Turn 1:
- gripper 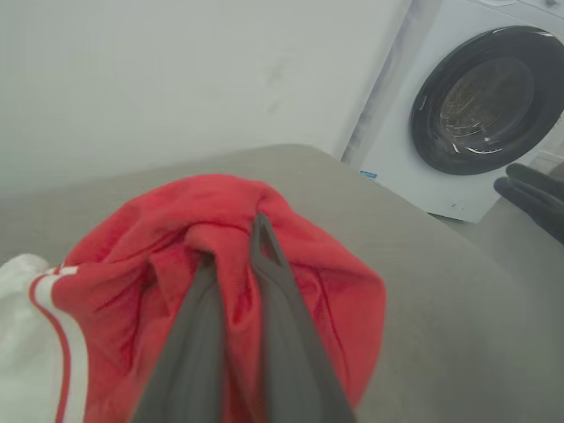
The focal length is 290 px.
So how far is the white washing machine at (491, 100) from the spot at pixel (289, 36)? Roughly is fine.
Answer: approx. 0.66 metres
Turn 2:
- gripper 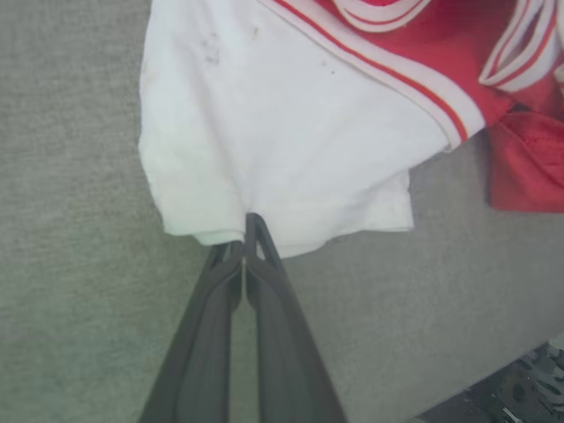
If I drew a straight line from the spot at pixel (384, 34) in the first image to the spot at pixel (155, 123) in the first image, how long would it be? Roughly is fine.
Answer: approx. 0.73 metres
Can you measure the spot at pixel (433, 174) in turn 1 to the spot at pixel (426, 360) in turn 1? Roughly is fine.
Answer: approx. 0.88 metres
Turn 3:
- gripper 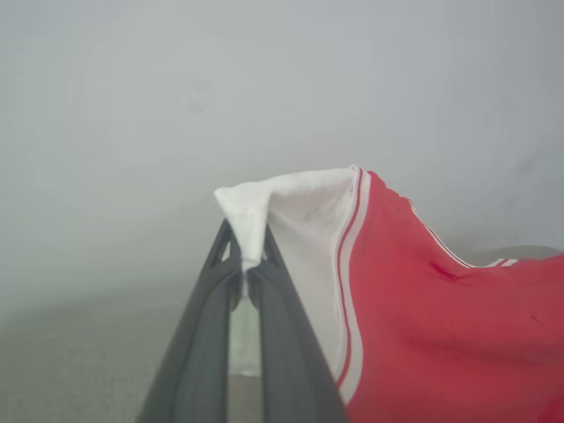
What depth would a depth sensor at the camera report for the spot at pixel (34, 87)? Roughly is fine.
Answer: approx. 0.32 metres
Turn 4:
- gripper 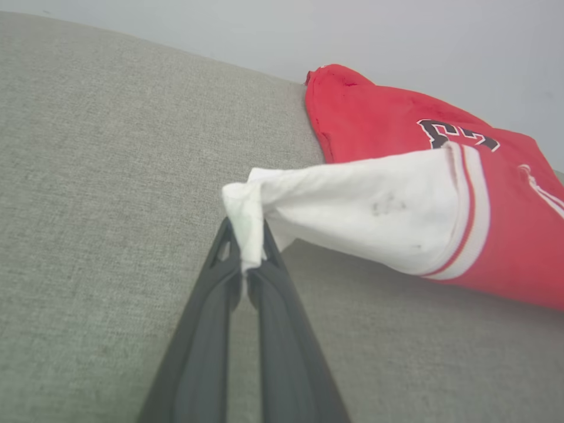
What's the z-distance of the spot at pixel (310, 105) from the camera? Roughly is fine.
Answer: approx. 0.29 metres
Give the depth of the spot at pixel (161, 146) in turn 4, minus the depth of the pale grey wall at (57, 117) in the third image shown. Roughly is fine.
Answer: -0.16 metres
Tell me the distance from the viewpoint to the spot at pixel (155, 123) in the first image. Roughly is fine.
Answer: approx. 0.55 metres
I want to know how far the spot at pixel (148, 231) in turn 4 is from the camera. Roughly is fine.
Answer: approx. 0.15 metres
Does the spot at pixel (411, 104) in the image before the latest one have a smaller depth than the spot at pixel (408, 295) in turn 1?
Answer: nope
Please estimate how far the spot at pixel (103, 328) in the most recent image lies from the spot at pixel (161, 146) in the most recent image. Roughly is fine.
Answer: approx. 0.12 metres
